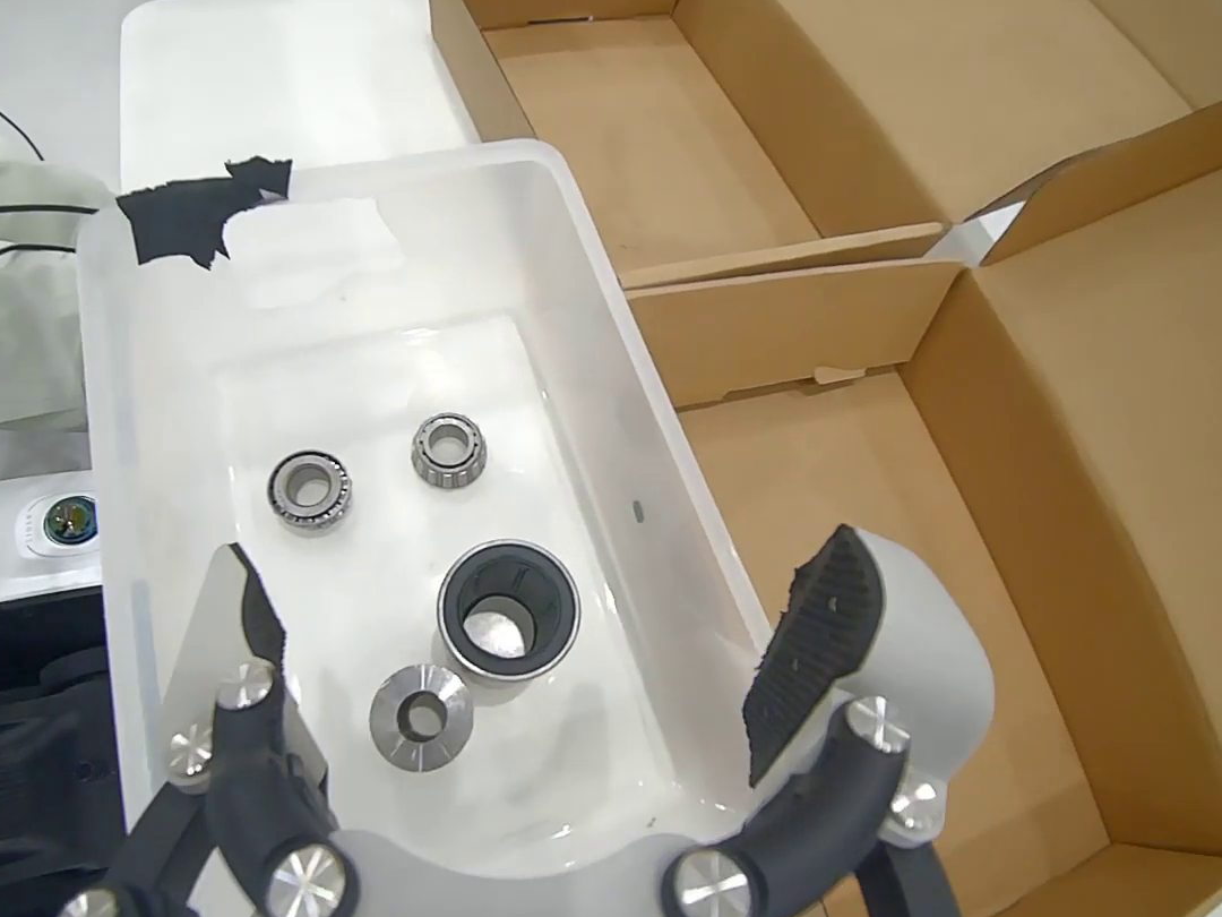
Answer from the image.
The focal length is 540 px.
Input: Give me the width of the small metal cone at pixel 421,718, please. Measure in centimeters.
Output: 3.7
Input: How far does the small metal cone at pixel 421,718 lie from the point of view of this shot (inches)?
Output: 7.8
